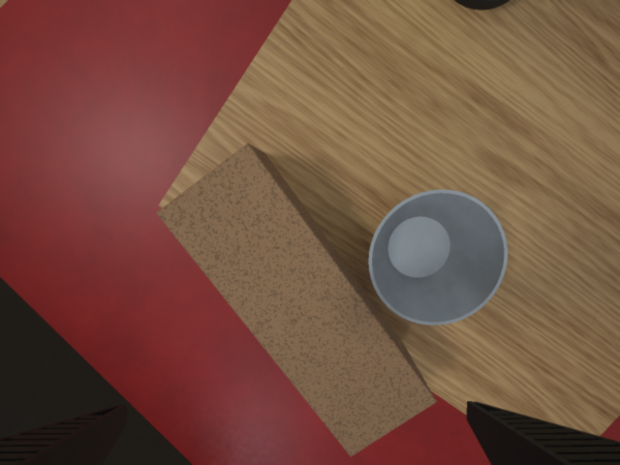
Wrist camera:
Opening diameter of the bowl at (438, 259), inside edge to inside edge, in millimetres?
115mm
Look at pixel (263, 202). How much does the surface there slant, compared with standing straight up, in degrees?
90°
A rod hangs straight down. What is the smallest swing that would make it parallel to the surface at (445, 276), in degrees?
28°
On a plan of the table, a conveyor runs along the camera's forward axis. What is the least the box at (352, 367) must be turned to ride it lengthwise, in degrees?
33°
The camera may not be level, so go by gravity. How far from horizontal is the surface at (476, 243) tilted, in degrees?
63°
